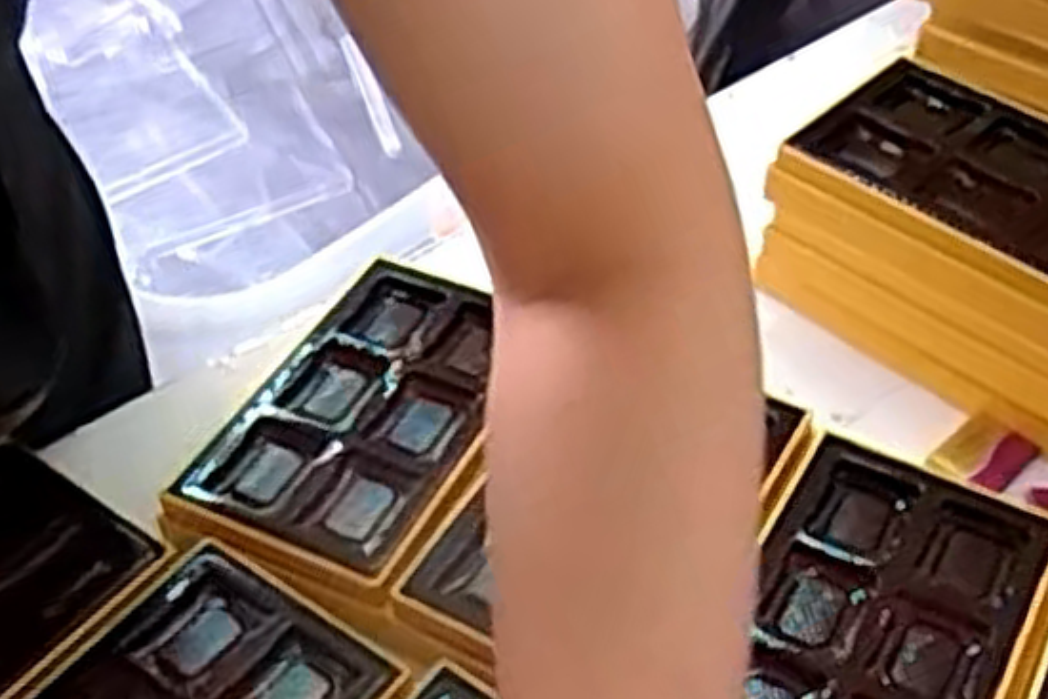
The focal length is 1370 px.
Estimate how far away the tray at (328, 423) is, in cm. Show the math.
Edge pixels: (449, 280), (271, 549)
Physical size ≈ 13.4 cm
Apparent size = sqrt((449 - 271)^2 + (549 - 280)^2) = 323 px
Distance = focal length * physical size / apparent size = 1370 * 13.4 / 323 = 56.8 cm
